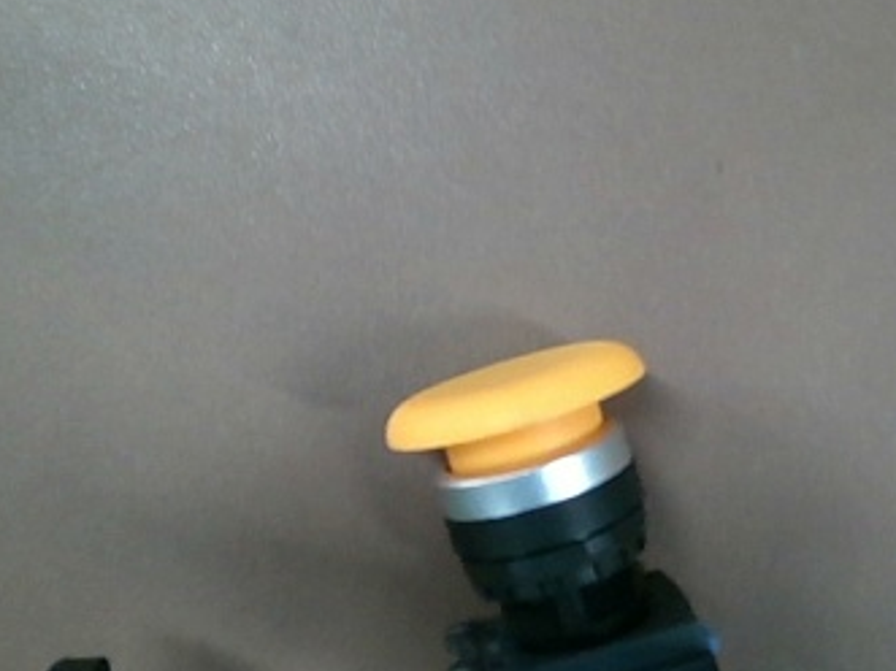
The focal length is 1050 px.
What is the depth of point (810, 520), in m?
0.173
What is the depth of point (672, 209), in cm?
17.4
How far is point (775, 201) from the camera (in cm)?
17.4
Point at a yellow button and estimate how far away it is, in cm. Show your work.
Location: (521, 412)
Edges: (396, 451), (639, 377)
Apparent size = √((639 - 396)² + (451 - 377)²) = 254 px
Actual size ≈ 3.7 cm
Depth = focal length × actual size / apparent size = 1050 × 3.7 / 254 = 15.3 cm
